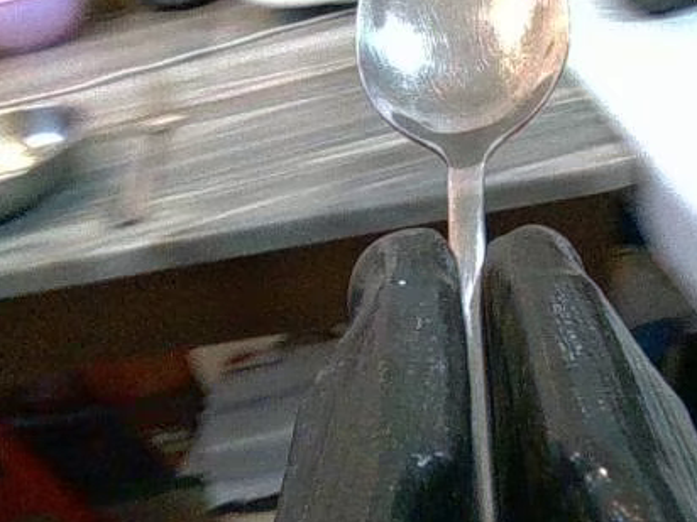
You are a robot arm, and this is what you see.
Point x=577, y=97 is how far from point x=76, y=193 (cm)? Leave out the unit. 28.9
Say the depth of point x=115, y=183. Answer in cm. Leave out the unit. 40.5
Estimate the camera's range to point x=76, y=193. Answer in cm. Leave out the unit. 40.4
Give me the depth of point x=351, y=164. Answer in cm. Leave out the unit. 35.9
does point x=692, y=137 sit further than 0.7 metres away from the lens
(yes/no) No
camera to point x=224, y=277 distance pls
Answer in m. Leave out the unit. 0.350
